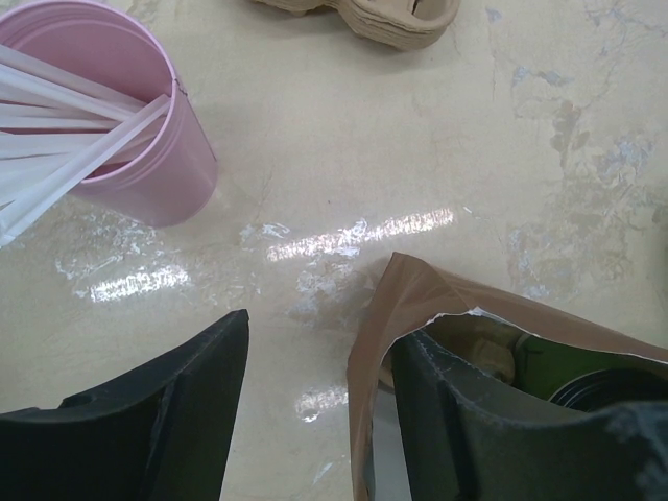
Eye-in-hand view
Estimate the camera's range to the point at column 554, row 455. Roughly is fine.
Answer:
4 cm.
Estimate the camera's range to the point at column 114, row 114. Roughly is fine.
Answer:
27 cm.
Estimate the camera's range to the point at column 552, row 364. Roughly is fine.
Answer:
27 cm.
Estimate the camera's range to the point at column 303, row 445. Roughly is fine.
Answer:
37 cm.
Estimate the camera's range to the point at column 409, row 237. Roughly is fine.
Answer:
40 cm.
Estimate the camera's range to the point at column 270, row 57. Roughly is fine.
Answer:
39 cm.
